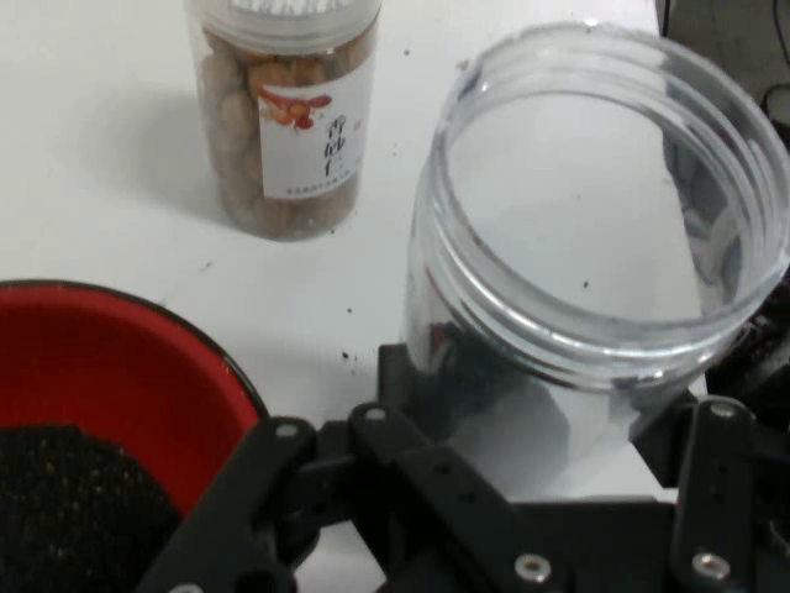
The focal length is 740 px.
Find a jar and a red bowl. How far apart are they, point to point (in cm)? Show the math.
Jar: at (284, 67), depth: about 23.3 cm
Red bowl: at (96, 358), depth: about 24.2 cm
Gap in the image plane: about 11.0 cm
Depth gap = 24.2 - 23.3 = 0.9 cm
Total distance = sqrt(gap in the image plane^2 + depth gap^2) = sqrt(11.0^2 + 0.9^2) = 11.0 cm
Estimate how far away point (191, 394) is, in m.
0.233
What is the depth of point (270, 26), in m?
0.219
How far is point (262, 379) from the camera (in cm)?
28.8
